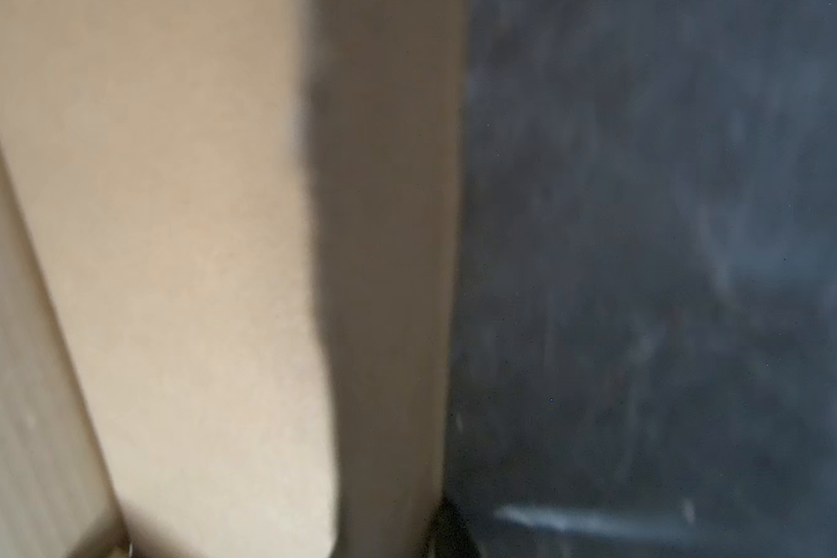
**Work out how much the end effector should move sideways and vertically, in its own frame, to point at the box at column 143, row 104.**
Left: 4.5 cm, up: 8.0 cm

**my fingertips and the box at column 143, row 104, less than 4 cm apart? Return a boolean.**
False

